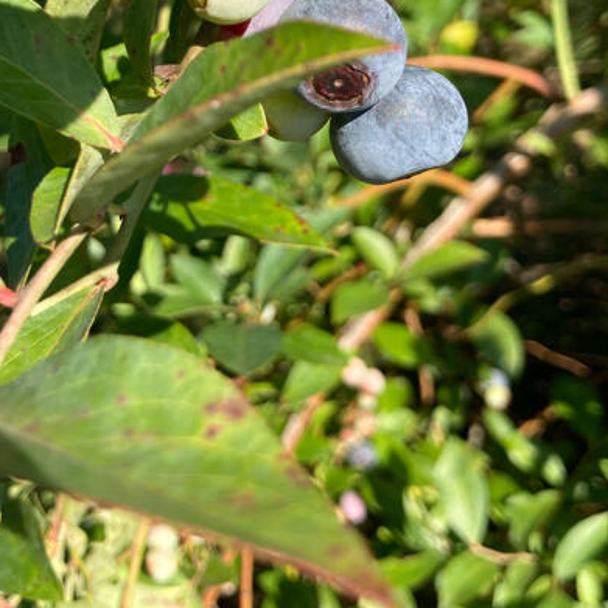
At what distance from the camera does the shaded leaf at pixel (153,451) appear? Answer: About 12 cm.
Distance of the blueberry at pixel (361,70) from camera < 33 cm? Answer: Yes.
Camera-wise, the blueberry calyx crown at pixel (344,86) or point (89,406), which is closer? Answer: Point (89,406).
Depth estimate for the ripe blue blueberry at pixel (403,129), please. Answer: About 16 cm.
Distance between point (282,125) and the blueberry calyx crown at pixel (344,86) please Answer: About 1 cm.
